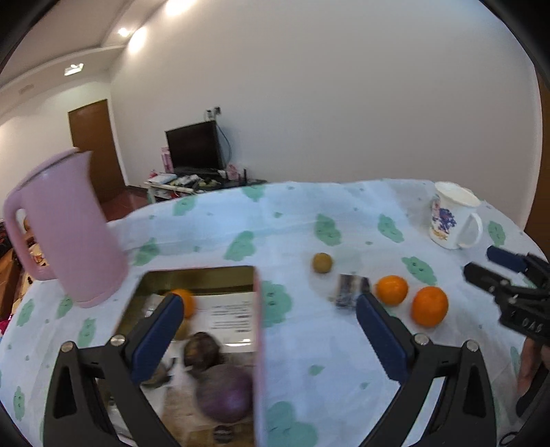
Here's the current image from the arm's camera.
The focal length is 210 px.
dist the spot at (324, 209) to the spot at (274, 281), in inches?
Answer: 6.5 in
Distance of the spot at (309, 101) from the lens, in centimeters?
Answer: 111.9 cm
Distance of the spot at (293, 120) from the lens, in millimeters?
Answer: 1250 mm
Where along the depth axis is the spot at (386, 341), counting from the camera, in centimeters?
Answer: 6.9 cm
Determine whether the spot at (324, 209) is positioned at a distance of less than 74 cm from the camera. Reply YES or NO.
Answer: YES
